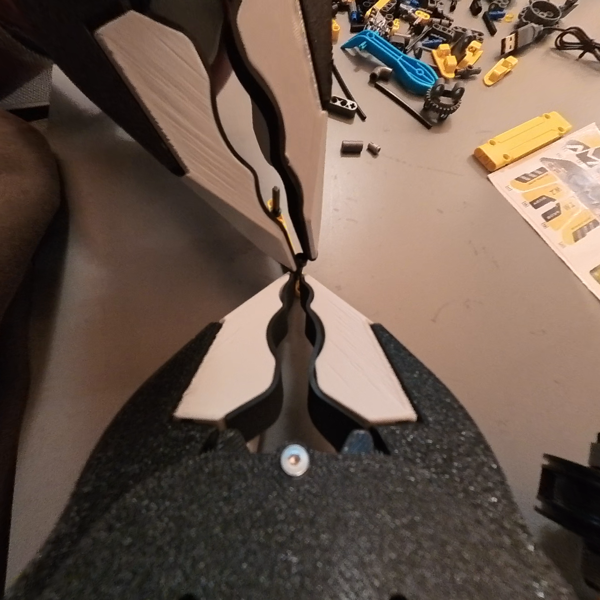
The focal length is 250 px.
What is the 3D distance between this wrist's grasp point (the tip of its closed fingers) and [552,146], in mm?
253

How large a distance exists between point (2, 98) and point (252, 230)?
0.253m

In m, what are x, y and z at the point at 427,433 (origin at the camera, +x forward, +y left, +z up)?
(0.061, -0.031, -0.032)

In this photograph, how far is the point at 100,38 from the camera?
0.238ft

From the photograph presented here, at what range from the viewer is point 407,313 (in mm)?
165

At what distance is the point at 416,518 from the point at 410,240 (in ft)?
0.559

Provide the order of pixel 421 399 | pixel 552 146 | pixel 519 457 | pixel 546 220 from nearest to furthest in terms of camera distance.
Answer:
pixel 421 399
pixel 519 457
pixel 546 220
pixel 552 146

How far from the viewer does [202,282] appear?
16.3cm

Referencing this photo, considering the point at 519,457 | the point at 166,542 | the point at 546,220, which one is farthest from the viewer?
the point at 546,220

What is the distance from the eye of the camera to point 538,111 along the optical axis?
0.745ft

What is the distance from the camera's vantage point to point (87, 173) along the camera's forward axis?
7.16 inches

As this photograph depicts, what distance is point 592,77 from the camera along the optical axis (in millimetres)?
245

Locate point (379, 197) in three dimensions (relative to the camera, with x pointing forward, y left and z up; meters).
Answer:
(0.191, -0.060, 0.078)

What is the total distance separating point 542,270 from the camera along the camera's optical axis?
18.0 cm

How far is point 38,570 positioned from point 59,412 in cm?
12.9

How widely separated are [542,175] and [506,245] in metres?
0.079

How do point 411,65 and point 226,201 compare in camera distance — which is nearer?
point 226,201

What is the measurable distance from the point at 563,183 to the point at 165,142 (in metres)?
0.287

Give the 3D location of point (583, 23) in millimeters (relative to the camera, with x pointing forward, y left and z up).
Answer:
(270, -304, 296)

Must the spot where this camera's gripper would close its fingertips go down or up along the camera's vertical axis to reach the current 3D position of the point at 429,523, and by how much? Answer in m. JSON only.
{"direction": "down", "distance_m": 0.053}

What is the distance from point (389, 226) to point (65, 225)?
223 mm

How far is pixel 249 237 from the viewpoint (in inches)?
4.61

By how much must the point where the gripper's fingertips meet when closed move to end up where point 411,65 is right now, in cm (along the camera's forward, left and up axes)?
(7.3, -10.0, 19.6)

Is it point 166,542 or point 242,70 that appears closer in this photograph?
point 166,542

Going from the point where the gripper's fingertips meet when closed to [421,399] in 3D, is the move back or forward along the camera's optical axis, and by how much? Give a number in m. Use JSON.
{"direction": "back", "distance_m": 0.084}

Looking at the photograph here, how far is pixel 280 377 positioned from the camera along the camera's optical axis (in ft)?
0.251

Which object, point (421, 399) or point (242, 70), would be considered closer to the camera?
point (421, 399)
